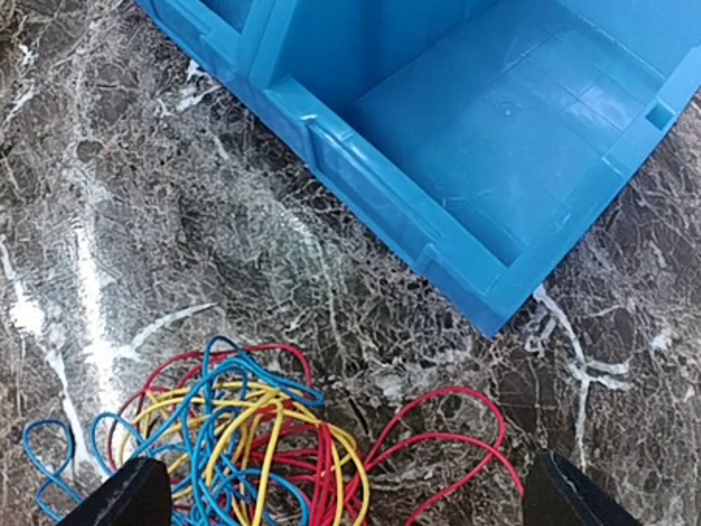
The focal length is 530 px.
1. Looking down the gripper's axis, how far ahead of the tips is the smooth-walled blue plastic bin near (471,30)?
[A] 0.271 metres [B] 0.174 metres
A
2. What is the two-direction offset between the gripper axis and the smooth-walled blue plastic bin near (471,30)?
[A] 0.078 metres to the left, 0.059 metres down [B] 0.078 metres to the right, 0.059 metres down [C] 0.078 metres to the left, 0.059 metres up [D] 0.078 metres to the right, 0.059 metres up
D
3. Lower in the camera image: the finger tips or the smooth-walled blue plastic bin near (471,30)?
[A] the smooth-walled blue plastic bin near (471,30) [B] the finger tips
B
